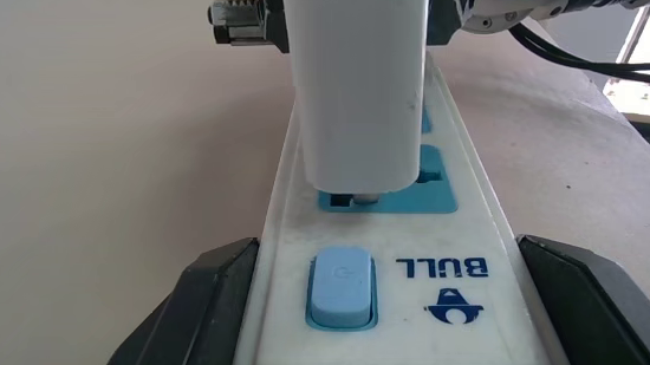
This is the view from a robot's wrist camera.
Edge to edge, the blue switch spans 0.5 inches.
Between the charger and the power strip, the distance is 1.9 inches.
